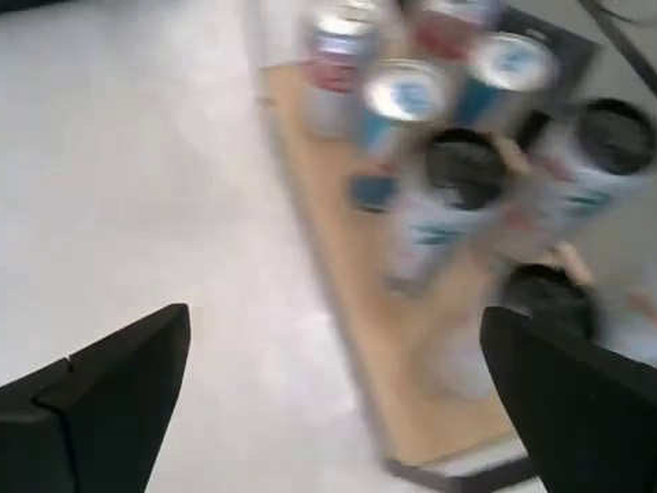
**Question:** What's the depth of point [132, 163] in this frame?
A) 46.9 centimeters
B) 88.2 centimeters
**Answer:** A)

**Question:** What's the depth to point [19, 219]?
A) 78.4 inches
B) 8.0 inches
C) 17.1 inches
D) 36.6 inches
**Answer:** C)

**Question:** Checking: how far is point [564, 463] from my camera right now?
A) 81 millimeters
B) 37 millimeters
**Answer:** A)

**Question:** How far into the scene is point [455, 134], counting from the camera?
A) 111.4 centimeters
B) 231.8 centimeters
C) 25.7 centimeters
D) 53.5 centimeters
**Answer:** C)

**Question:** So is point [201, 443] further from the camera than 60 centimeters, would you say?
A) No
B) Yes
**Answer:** A)

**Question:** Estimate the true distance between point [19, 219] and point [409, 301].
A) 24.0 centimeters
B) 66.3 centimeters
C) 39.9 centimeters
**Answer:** C)

